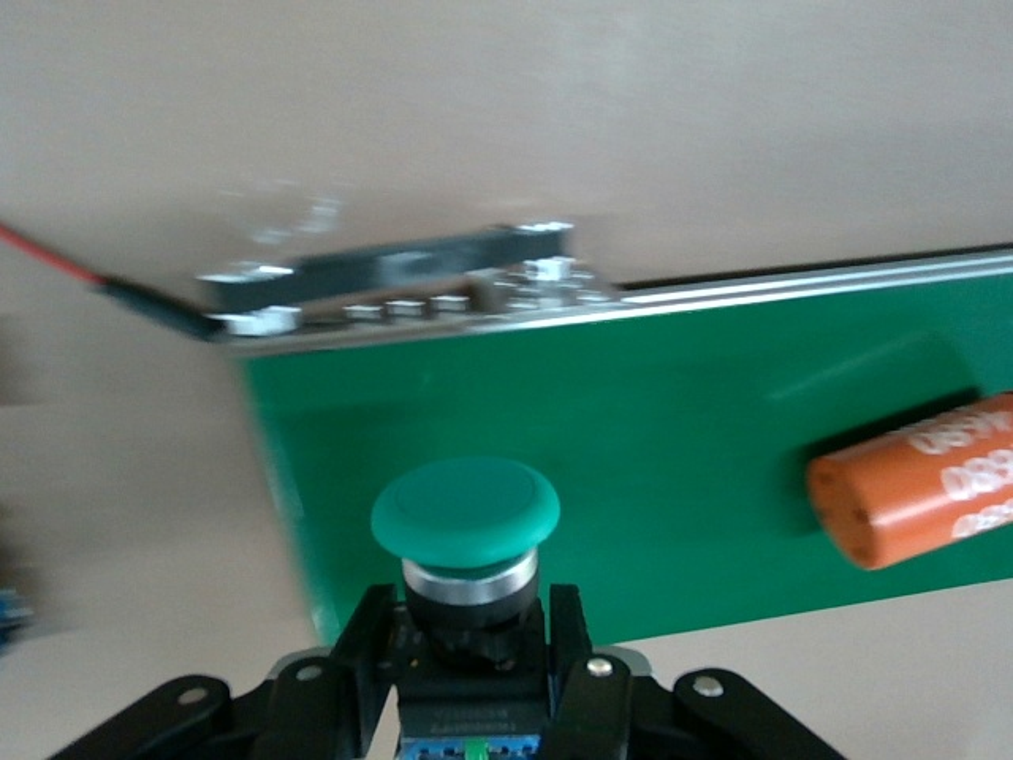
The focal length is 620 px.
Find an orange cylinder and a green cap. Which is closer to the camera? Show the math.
Orange cylinder: at (923, 486), depth ≈ 21.4 cm
Green cap: at (472, 510), depth ≈ 12.9 cm
Compare the depths: 12.9 < 21.4
Closer: green cap
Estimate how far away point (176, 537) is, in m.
0.298
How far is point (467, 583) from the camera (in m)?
0.122
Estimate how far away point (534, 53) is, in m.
0.234
